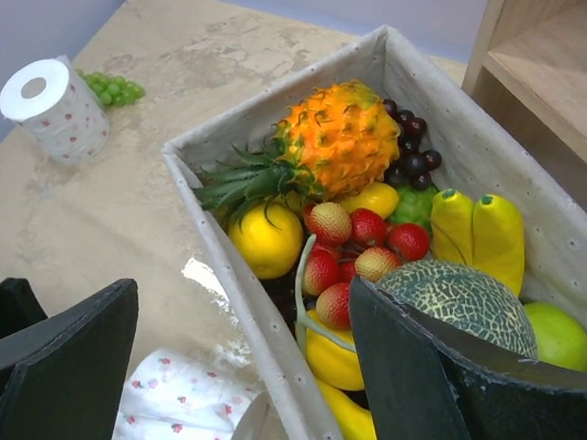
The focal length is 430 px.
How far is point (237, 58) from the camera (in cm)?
68.4
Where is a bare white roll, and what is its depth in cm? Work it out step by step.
Position in the image: (45, 97)
Edge pixels: (32, 136), (85, 84)
Size in the image = √((85 - 32)² + (136 - 84)²) = 74 px
Actual size ≈ 10.6 cm
Depth = focal length · actual size / size in the image = 430 · 10.6 / 74 = 61.6 cm
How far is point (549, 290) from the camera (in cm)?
35.6
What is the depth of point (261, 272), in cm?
42.7
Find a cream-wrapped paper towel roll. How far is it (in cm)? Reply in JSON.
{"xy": [189, 422], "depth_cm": 37.0}
